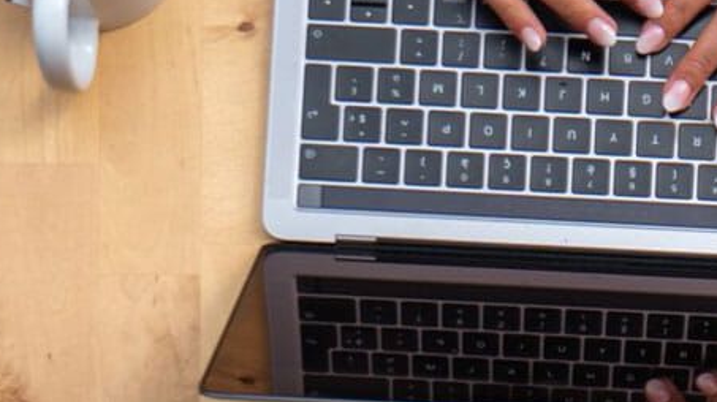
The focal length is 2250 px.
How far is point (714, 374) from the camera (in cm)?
94.7
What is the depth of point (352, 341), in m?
0.943
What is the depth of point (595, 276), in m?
0.987
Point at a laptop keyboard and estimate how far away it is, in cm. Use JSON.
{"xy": [586, 122], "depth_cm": 98.9}
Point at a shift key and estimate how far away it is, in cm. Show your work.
Pixel: (350, 43)
Edge pixels: (306, 41), (396, 46)
Apparent size = sqrt((396 - 306)^2 + (46 - 41)^2) = 90 px
Real size ≈ 4.0 cm
Distance = focal length * real size / apparent size = 2250 * 4.0 / 90 = 100.0 cm
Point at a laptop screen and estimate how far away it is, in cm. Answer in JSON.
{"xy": [594, 341], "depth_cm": 95.8}
